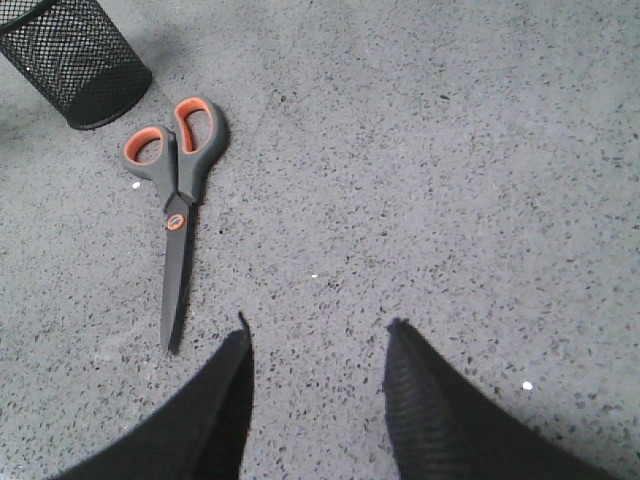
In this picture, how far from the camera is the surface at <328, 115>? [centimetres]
The depth is 31.9 cm.
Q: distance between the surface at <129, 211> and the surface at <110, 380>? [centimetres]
Estimated: 12.1 cm.
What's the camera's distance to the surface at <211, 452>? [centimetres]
It's 7.5 cm away.
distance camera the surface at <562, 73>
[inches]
The depth is 10.7 in.
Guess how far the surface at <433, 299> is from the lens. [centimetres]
It's about 21.9 cm away.
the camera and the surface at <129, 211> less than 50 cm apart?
yes
